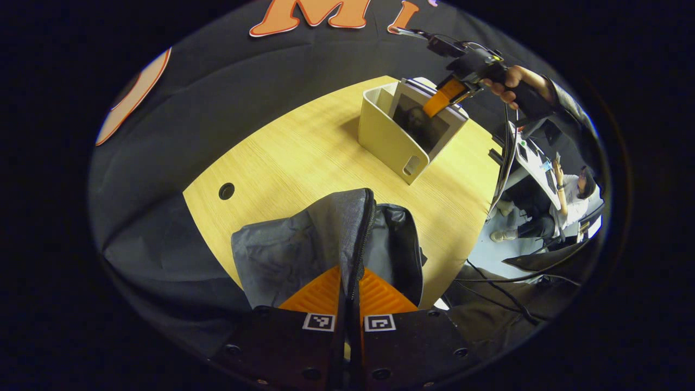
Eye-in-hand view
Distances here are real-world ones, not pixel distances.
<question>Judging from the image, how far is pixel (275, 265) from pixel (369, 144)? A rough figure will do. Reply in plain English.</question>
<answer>They're about 0.42 m apart.</answer>
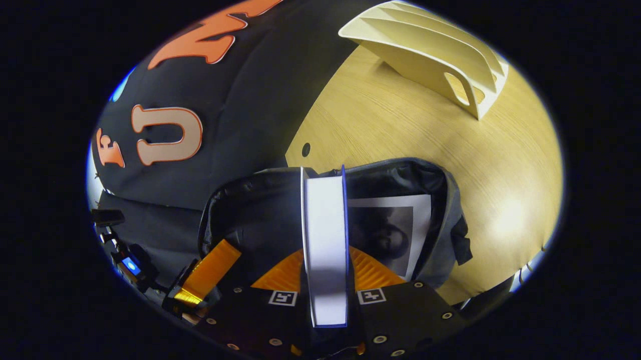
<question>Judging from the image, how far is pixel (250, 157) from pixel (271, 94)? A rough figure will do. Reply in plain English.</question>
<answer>They're about 0.28 m apart.</answer>
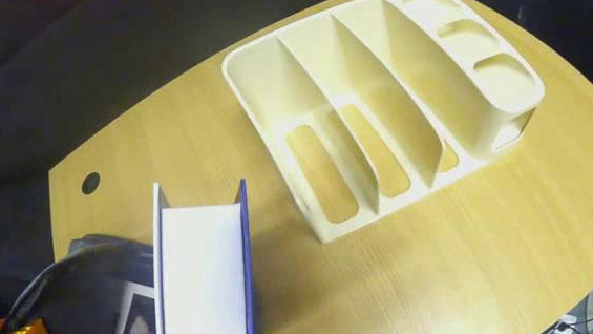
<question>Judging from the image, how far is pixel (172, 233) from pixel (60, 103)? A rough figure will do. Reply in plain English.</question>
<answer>They're about 0.58 m apart.</answer>
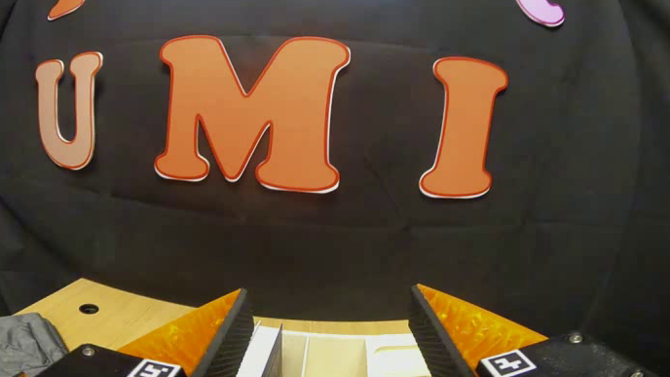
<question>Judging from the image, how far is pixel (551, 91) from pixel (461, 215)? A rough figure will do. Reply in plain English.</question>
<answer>They're about 0.38 m apart.</answer>
